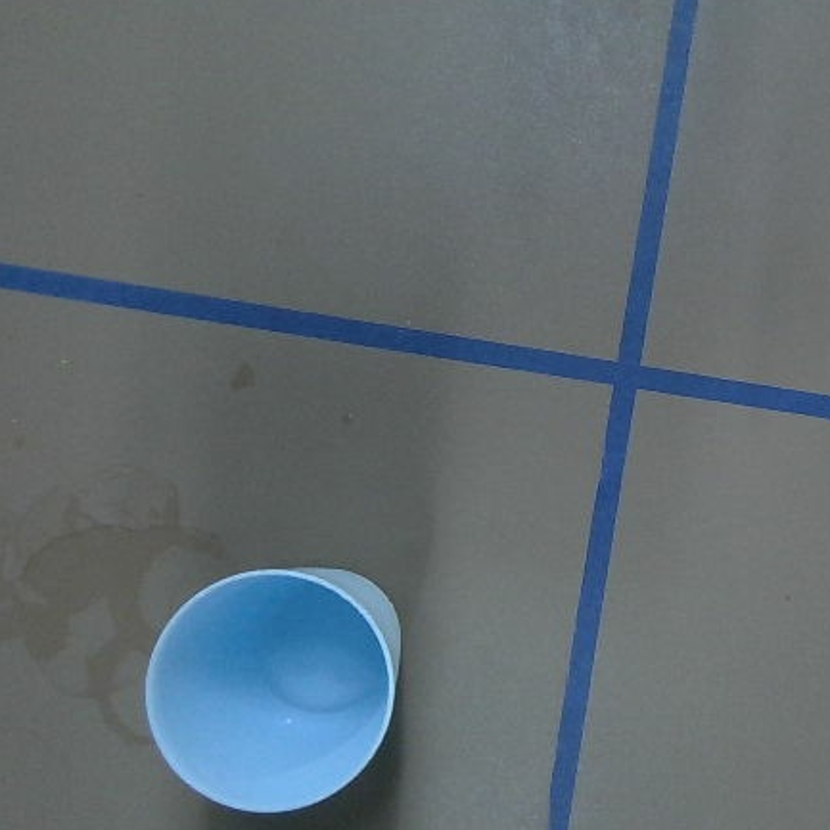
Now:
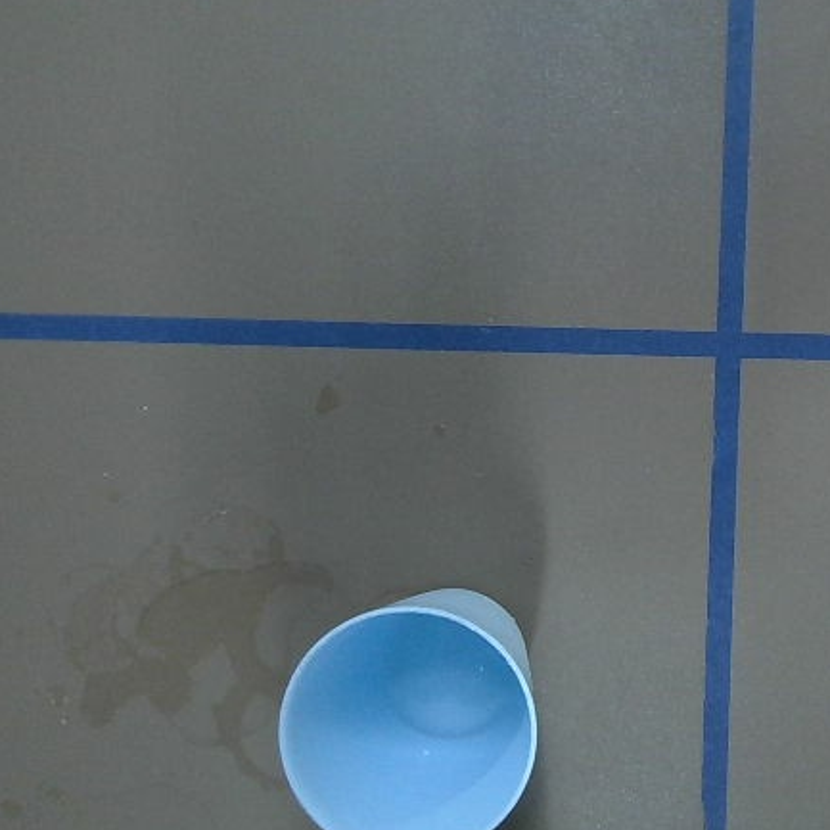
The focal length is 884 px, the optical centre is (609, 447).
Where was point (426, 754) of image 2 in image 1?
[290, 723]
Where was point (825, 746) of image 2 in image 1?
[670, 757]
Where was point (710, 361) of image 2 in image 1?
[607, 388]
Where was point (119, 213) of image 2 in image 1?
[66, 175]
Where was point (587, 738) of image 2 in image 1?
[448, 727]
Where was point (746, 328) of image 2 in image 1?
[644, 362]
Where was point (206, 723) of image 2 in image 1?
[77, 673]
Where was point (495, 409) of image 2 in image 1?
[402, 406]
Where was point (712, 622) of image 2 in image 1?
[579, 629]
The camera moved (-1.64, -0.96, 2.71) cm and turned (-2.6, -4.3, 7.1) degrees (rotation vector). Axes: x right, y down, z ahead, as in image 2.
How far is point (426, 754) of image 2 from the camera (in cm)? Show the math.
Match in image 1: (290, 723)
Lens distortion: small
Without the rotation = (290, 723) rotated by (2.6, 4.3, -7.1) degrees = (399, 706)
Parallax in y = 706 - 754 = -48 px
Pixels from centre = 706 - 447 = 259 px
Depth = (focal length * move down - pixels from centre * move ahead) / parallax = (884 * (-0.96) - 259 * 2.71) / (-48) = (-848.64 - 701.89) / (-48) = -1550.53 / (-48) = 32.3 cm
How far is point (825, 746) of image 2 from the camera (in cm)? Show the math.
Match in image 1: (670, 757)
Lens distortion: small
Without the rotation = (670, 757) rotated by (2.6, 4.3, -7.1) degrees = (771, 702)
Parallax in x = 771 - 825 = -54 px
Pixels from centre = 771 - 609 = 162 px
Depth = (focal length * move right - pixels from centre * move ahead) / parallax = (884 * (-1.64) - 162 * 2.71) / (-54) = (-1449.76 - 439.02) / (-54) = -1888.78 / (-54) = 35.0 cm
